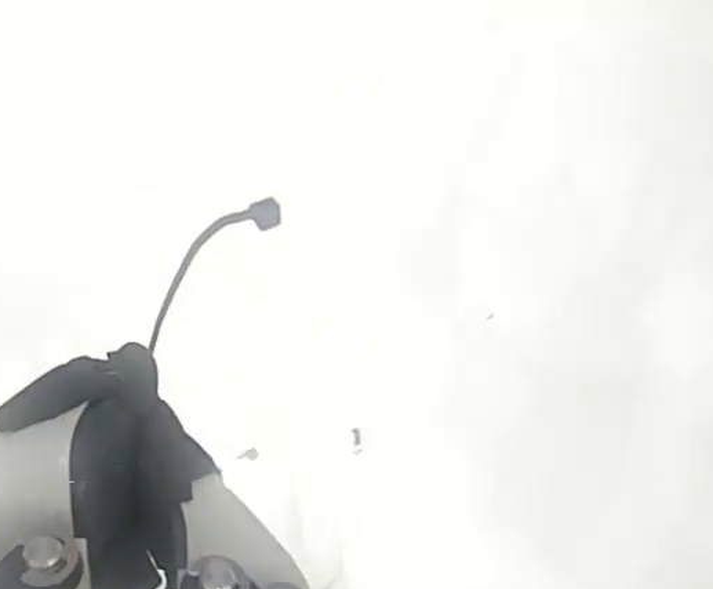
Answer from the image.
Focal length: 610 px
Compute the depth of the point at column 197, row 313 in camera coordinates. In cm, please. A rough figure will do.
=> 25 cm.
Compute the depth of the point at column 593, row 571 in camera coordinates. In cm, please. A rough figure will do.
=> 34 cm.
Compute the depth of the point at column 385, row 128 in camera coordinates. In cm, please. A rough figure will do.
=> 28 cm.
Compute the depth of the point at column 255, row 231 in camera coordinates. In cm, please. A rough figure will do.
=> 26 cm.
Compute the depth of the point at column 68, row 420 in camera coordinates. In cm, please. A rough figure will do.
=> 10 cm.
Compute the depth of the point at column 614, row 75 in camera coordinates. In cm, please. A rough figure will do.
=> 32 cm.
